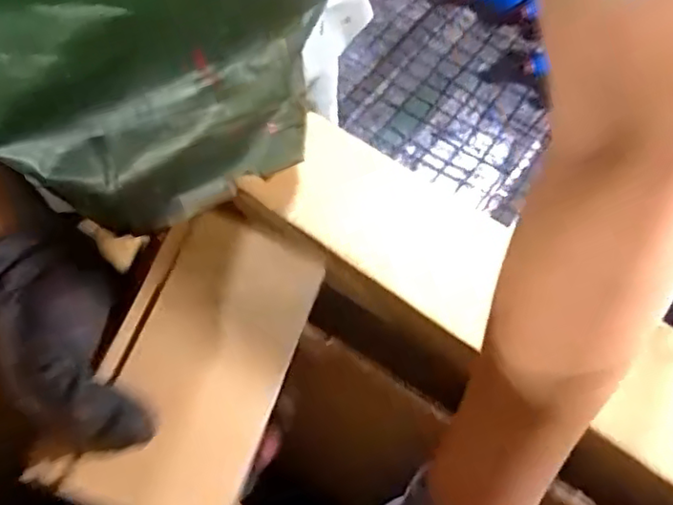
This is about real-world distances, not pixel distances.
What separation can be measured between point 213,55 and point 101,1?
0.054 m

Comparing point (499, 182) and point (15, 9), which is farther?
point (499, 182)

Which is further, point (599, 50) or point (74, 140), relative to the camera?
point (74, 140)

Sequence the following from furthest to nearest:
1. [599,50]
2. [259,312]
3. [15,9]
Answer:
[259,312] → [599,50] → [15,9]

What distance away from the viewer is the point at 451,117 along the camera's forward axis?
1116mm

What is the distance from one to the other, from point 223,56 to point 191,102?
0.087ft

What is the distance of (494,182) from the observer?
1.059 metres

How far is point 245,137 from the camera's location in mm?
300

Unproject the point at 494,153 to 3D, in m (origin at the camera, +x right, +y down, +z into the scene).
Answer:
(0.267, -0.167, 1.077)

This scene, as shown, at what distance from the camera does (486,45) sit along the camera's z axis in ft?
4.034

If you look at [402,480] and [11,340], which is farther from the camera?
[402,480]

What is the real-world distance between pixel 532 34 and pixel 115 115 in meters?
1.127

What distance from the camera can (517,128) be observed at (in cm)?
112.3

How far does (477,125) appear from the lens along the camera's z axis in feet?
3.668

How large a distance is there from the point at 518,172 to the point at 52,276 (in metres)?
0.904

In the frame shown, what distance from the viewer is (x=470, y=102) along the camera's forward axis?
1.139 metres

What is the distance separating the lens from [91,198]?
30.7 cm

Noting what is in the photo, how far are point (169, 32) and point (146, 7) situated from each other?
1.6cm

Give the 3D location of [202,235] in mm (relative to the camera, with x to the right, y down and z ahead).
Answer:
(-70, -9, 326)

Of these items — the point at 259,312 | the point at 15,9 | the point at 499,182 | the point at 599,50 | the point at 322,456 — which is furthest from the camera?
the point at 499,182

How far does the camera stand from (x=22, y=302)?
280mm

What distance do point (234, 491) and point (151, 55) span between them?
19.5 cm

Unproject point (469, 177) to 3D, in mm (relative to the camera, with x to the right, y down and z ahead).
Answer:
(223, -126, 1068)
